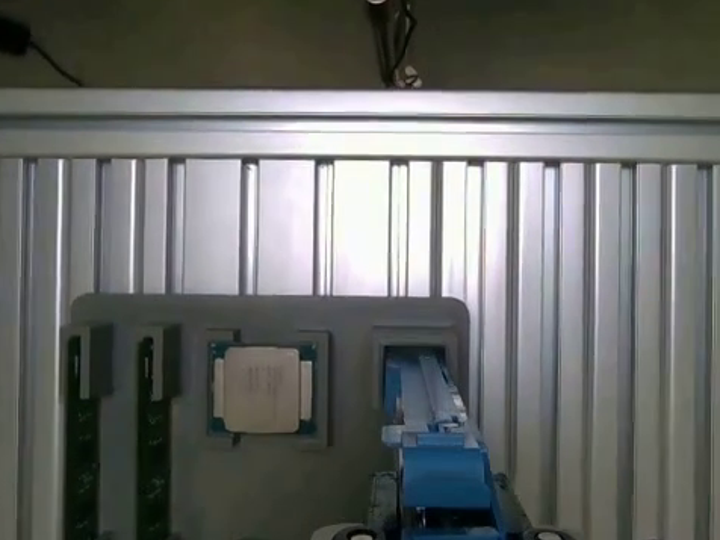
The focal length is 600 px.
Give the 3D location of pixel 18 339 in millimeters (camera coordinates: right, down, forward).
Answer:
(-182, 37, 326)

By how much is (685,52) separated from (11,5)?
1.31 m

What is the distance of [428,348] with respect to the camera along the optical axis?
10.57 inches

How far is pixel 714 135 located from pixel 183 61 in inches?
41.93

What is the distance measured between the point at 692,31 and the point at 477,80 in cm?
42.1

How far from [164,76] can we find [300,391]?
1.04m

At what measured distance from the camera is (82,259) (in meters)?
0.32

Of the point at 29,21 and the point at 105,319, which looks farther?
the point at 29,21

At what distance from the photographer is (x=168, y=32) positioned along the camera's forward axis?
1.17 meters

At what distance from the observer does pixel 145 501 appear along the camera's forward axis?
0.952ft

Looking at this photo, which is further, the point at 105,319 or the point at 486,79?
the point at 486,79

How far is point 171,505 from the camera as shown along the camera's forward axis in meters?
0.31

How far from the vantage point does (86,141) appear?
12.72 inches

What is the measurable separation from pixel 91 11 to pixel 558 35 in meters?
0.91

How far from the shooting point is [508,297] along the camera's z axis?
12.08 inches

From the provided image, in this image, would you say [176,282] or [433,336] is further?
[176,282]

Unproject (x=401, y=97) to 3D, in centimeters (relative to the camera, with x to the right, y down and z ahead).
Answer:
(2.2, -9.1, 31.1)

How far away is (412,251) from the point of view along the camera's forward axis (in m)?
0.31

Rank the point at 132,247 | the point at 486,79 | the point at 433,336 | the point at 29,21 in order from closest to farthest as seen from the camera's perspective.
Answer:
the point at 433,336 < the point at 132,247 < the point at 486,79 < the point at 29,21

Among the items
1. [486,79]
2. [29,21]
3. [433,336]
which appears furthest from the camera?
[29,21]

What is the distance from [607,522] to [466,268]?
5.92 inches

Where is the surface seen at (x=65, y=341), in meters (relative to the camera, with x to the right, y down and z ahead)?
(-0.139, 0.034, 0.288)

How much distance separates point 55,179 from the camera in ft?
1.07
